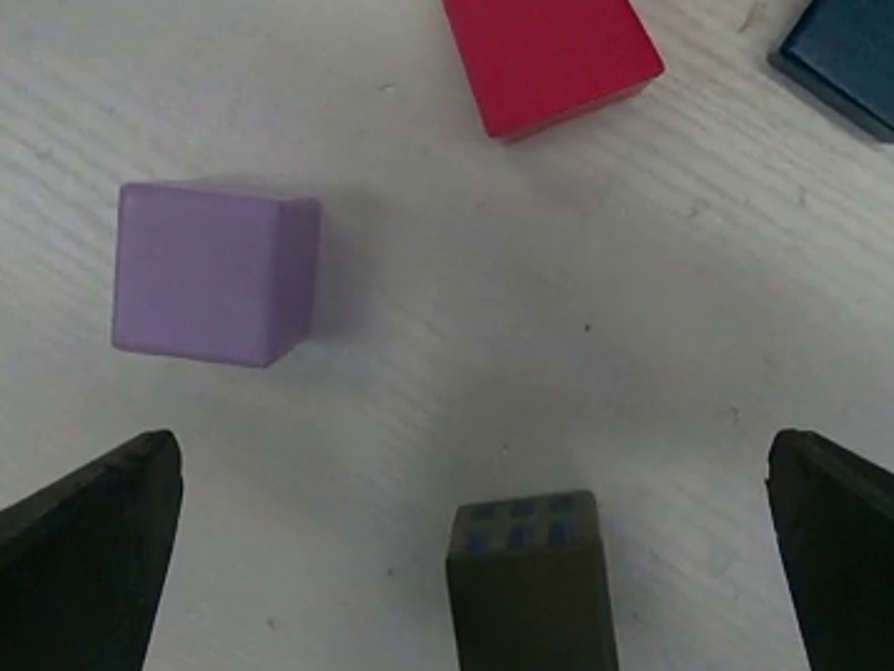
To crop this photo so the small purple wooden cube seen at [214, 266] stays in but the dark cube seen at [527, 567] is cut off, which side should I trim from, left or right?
right
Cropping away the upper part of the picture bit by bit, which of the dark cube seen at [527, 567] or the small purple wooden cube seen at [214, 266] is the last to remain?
the dark cube
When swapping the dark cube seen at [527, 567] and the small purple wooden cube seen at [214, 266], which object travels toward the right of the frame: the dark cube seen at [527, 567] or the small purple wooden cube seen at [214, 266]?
the small purple wooden cube
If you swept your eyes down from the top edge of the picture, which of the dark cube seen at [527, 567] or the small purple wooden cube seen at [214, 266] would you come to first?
the small purple wooden cube
